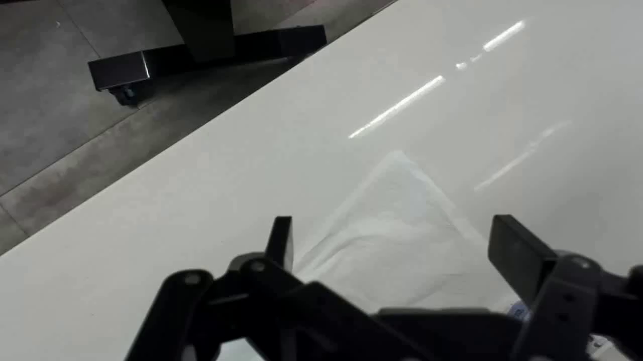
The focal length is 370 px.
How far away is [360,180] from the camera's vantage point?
1.106 feet

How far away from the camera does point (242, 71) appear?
110.3 centimetres

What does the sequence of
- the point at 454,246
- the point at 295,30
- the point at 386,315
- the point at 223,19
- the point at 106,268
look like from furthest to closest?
the point at 295,30
the point at 223,19
the point at 454,246
the point at 106,268
the point at 386,315

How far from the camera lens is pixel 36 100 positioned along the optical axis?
3.333 ft

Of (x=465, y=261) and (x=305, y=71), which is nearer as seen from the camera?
(x=305, y=71)

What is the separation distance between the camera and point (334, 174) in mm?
332

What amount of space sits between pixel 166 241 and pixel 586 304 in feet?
0.974

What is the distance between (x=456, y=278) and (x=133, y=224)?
0.298m

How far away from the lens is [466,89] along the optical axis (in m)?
0.349

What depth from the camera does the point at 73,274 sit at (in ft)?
0.983

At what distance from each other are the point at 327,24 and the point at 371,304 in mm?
970

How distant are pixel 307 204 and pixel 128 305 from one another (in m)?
0.172

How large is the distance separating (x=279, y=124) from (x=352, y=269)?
14.8 centimetres

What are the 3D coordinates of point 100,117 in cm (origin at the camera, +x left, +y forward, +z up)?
(63.7, 105.0, 18.7)

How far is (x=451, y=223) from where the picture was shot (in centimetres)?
35.4

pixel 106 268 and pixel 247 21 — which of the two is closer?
pixel 106 268

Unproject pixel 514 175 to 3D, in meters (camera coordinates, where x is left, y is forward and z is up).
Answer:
(-0.188, 0.365, 0.007)

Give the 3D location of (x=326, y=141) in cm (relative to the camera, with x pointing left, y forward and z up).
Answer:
(-0.2, 32.9, 3.7)

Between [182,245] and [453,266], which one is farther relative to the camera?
[453,266]

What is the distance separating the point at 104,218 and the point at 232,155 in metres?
0.115

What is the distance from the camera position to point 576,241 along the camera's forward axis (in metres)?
0.386

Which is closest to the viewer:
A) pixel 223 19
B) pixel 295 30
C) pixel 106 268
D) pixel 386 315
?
pixel 386 315

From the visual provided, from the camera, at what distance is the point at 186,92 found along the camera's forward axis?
42.63 inches
